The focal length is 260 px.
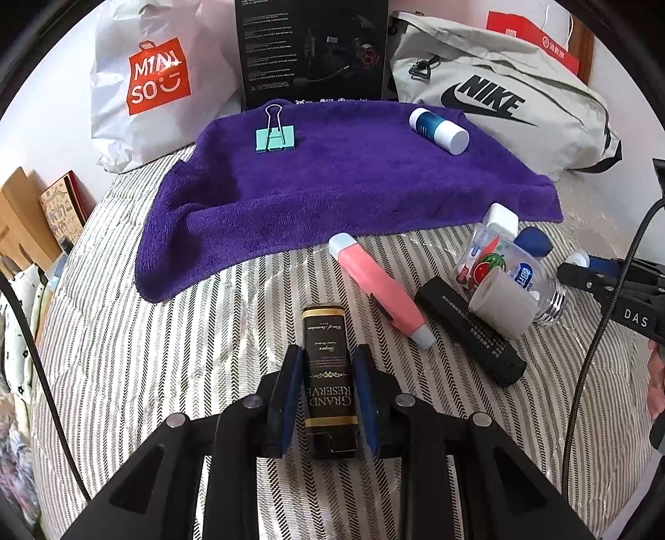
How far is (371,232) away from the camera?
0.167 meters

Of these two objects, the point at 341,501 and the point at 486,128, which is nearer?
the point at 341,501

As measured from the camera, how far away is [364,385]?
87 millimetres

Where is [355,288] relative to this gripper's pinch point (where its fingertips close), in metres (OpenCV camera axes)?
(0.016, -0.035, 0.019)

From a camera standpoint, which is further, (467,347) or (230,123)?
(230,123)

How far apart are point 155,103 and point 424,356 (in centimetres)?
37.1

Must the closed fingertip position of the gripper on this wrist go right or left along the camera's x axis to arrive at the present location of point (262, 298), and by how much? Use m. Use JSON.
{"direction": "left", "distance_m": 0.039}

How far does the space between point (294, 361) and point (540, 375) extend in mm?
147

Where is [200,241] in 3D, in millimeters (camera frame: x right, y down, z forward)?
(-80, -30, 143)

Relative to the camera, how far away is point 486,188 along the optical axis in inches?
6.07

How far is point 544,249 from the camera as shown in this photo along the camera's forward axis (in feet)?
0.424

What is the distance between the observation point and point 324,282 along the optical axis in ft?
0.501

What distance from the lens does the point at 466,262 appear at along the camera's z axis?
0.448 ft

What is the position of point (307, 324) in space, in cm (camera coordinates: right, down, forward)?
(-1.1, 1.8, 12.6)

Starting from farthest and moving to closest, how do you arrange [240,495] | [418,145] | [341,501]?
1. [418,145]
2. [341,501]
3. [240,495]

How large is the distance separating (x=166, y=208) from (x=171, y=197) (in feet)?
0.034

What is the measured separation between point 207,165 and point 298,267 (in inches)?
5.19

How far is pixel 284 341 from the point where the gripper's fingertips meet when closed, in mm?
25

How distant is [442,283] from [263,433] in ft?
0.404

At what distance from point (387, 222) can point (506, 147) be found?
286 mm

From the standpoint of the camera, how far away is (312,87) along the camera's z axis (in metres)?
0.288

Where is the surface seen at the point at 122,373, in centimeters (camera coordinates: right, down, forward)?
(-13.2, 5.4, 11.7)

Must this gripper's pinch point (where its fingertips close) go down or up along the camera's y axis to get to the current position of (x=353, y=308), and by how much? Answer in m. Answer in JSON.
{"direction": "up", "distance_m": 0.024}

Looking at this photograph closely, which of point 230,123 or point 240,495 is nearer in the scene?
point 240,495

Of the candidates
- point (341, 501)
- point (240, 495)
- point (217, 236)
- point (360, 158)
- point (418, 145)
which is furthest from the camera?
point (418, 145)

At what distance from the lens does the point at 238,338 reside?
0.436 feet

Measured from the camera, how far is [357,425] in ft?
0.332
